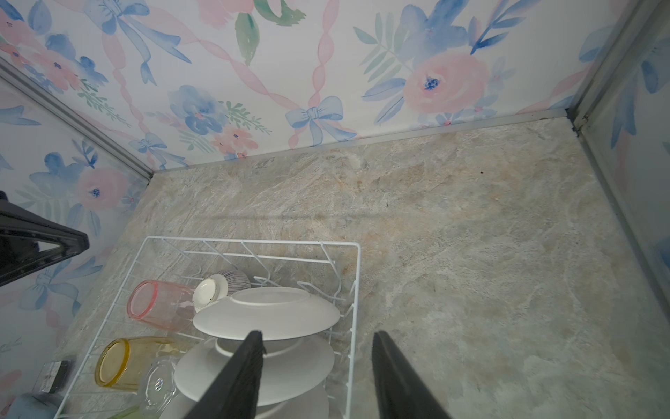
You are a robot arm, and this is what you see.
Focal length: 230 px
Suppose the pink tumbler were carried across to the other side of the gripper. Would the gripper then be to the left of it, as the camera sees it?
yes
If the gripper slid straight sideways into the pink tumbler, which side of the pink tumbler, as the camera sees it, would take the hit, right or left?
right
